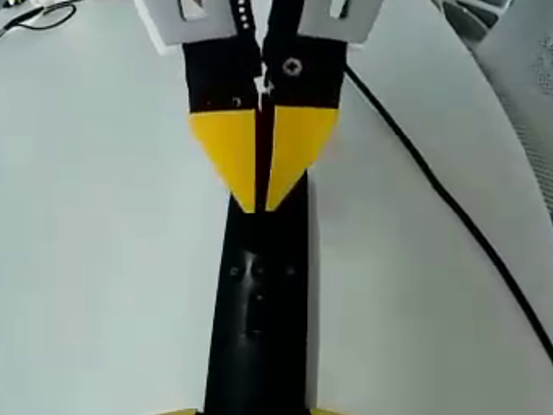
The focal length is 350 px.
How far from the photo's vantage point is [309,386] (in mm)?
127

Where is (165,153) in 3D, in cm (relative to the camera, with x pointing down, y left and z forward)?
(-3.4, 6.9, 20.4)

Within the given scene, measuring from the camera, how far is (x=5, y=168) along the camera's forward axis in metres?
0.216

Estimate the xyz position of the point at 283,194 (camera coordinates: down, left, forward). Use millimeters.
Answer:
(-5, -3, 128)

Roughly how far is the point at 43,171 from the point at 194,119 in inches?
7.02

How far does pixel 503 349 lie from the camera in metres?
0.128

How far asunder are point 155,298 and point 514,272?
0.607ft

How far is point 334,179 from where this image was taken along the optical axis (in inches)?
7.32

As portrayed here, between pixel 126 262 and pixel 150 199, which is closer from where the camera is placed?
pixel 126 262

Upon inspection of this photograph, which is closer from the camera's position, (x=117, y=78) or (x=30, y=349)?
(x=30, y=349)

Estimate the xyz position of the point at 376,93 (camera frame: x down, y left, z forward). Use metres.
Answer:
(-0.082, -0.071, 0.229)

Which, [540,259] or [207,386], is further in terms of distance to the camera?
[540,259]

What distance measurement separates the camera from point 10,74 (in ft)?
1.067

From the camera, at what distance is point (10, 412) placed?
0.374 feet

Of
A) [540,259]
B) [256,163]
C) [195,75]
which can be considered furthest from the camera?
[540,259]

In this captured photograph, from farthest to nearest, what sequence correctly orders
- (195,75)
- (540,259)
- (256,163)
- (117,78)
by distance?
(117,78) → (540,259) → (256,163) → (195,75)

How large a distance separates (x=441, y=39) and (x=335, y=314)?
11.45 inches

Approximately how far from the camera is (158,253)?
16.5 cm

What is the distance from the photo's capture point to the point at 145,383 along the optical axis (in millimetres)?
128

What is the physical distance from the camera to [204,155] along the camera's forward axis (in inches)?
7.92

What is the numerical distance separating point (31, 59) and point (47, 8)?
0.259 meters

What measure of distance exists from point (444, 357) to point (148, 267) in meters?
0.147

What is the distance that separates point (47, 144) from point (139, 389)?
20.4 cm
